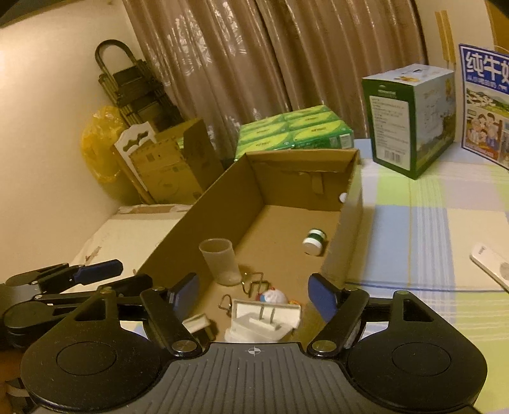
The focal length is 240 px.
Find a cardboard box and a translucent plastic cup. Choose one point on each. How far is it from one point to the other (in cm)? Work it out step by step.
Cardboard box: pixel (267, 200), depth ≈ 49.4 cm
Translucent plastic cup: pixel (226, 278), depth ≈ 35.9 cm
Offset across the image ≈ 14.8 cm
Depth offset = 49.4 − 35.9 = 13.5 cm
Straight-line distance = √(offset across the image² + depth offset²) = √(14.8² + 13.5²) = 20.0 cm
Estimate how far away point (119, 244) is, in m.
1.147
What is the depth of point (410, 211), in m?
0.360
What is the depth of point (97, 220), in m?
1.379
